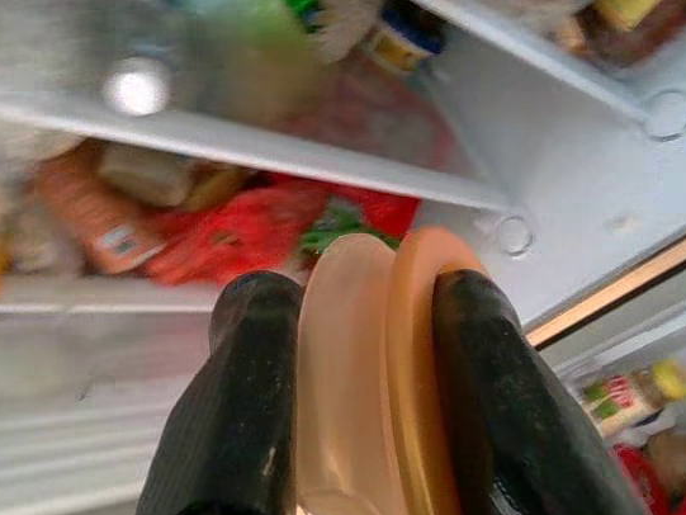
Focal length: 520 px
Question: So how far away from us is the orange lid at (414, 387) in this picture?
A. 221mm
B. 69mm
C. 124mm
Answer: B.

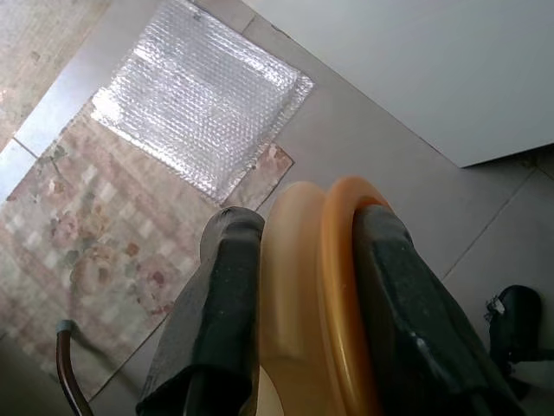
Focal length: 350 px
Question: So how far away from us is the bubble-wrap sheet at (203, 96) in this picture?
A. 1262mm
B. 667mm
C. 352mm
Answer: B.

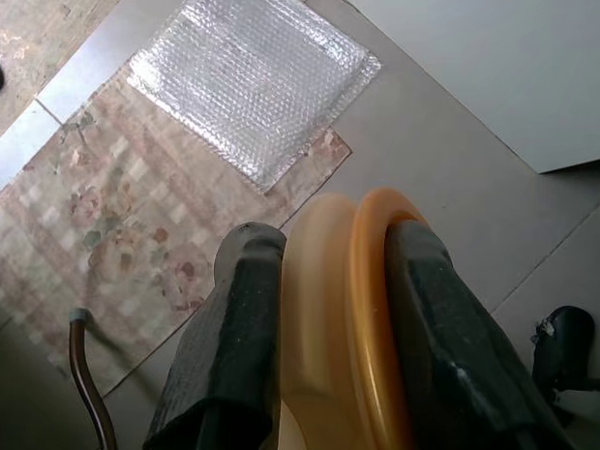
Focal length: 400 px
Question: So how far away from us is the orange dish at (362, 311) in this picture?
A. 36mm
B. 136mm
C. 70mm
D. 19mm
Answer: C.

